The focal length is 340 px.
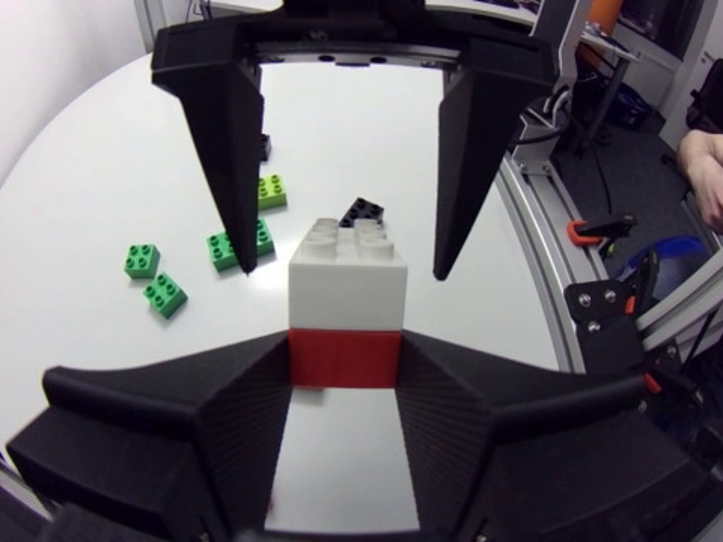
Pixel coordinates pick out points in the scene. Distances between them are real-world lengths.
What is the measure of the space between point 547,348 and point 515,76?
0.287m

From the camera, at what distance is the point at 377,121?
1.522 ft

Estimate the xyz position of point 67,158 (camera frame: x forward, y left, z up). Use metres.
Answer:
(0.402, 0.506, 0.183)

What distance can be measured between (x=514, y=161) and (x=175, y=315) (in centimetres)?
41.6

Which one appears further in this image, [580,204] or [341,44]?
[580,204]

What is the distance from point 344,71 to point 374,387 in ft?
1.940

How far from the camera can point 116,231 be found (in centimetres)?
33.6

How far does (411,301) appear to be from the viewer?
32.1cm

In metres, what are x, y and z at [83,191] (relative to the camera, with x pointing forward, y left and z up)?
(0.365, 0.402, 0.107)

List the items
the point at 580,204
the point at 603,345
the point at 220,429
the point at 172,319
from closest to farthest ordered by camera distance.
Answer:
the point at 220,429
the point at 603,345
the point at 172,319
the point at 580,204

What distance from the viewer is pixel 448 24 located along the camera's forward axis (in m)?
0.095

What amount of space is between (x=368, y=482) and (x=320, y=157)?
0.365 m

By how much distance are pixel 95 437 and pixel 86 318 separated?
353mm

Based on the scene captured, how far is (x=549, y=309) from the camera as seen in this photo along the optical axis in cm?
31.3

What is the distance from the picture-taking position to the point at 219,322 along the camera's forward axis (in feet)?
0.968

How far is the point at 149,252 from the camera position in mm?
304

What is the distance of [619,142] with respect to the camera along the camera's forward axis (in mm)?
1784

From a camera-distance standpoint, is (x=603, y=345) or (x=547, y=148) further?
(x=547, y=148)

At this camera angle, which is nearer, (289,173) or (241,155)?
(241,155)

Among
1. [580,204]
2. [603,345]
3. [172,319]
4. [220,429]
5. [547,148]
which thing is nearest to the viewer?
[220,429]

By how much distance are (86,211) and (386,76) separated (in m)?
0.538

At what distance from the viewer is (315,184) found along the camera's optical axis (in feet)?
1.280

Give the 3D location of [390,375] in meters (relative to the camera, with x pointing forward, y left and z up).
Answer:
(0.103, -0.009, -0.032)
